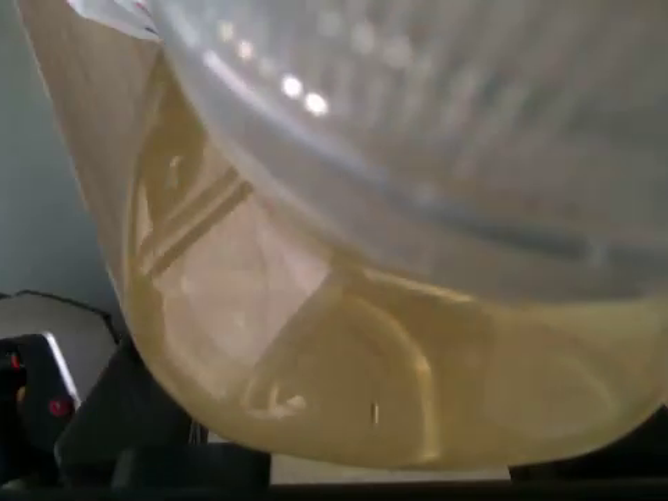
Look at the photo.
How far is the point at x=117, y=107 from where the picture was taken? 0.406 meters
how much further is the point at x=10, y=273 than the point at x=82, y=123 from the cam 0.517 meters
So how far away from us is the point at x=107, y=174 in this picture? 0.375 meters
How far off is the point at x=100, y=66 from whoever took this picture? 0.416 meters
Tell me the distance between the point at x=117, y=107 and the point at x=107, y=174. 0.075 meters
